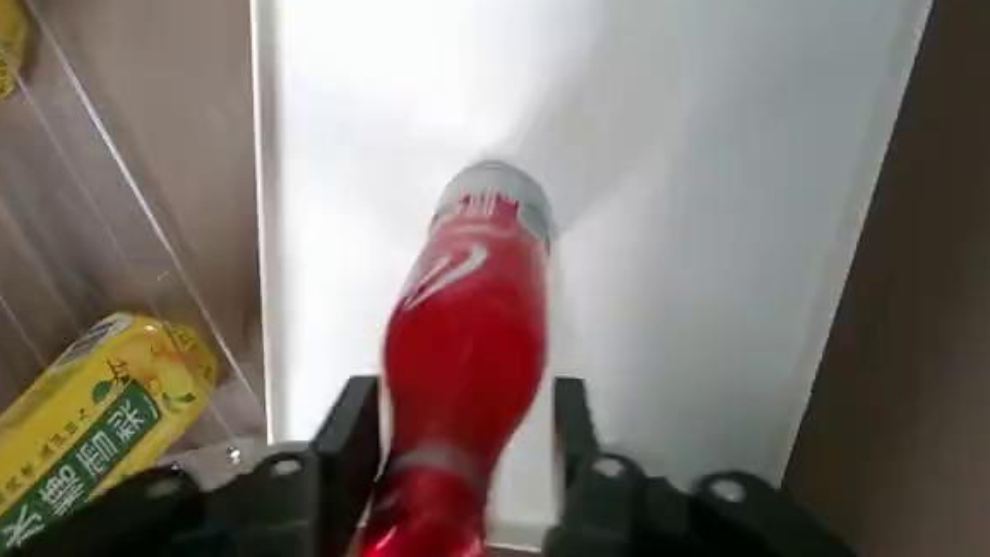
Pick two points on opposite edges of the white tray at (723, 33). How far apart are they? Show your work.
Physical size ≈ 27.5 cm
Edges: (257, 130), (891, 130)
Size in pixels = 891 − 257 = 634 px
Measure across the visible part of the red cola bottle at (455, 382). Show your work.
Physical size ≈ 3.9 cm
Edges: (384, 373), (535, 394)
Size in pixels = √((535 − 384)² + (394 − 373)²) = 152 px
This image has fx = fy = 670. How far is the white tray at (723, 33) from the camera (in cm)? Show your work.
Distance from the camera = focal length × physical size / size in pixels = 670 × 27.5 / 634 = 29.1 cm
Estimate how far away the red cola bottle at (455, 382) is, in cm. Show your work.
Distance from the camera = focal length × physical size / size in pixels = 670 × 3.9 / 152 = 17.2 cm
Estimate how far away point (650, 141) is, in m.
0.287
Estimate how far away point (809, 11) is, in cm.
26.2
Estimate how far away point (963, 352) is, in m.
0.307
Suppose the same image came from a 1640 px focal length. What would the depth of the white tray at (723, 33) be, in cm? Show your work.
Distance from the camera = focal length × physical size / size in pixels = 1640 × 27.5 / 634 = 71.1 cm
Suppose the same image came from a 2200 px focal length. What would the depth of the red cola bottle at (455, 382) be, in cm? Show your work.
Distance from the camera = focal length × physical size / size in pixels = 2200 × 3.9 / 152 = 56.4 cm
